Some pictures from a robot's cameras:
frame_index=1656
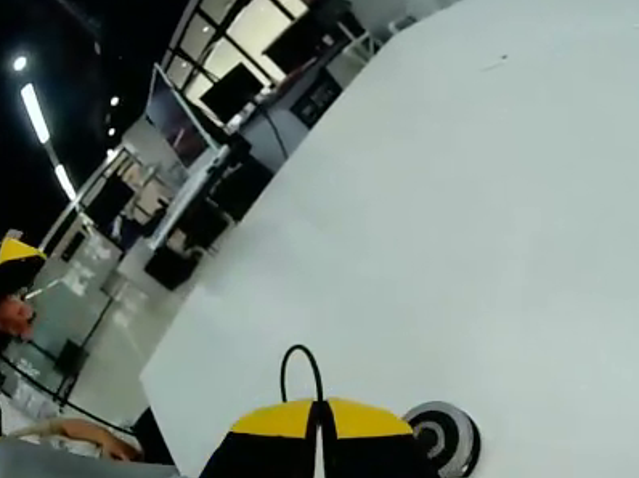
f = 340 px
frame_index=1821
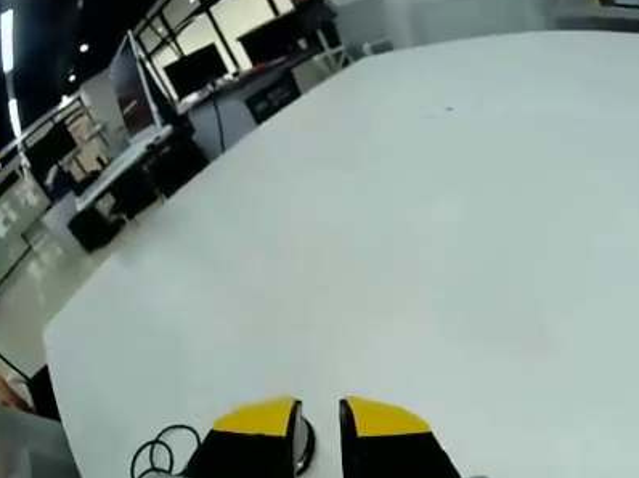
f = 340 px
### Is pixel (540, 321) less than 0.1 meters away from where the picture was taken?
No

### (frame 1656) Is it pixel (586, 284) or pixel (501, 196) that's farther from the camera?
pixel (501, 196)

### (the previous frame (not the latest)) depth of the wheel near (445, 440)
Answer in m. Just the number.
0.123

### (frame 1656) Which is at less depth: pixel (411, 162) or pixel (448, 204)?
pixel (448, 204)

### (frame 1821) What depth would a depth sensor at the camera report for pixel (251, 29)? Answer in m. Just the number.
2.853

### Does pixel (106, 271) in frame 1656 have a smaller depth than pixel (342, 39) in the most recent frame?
No

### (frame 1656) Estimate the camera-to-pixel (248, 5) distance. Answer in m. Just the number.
2.984

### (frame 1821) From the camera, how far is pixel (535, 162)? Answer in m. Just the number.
0.263

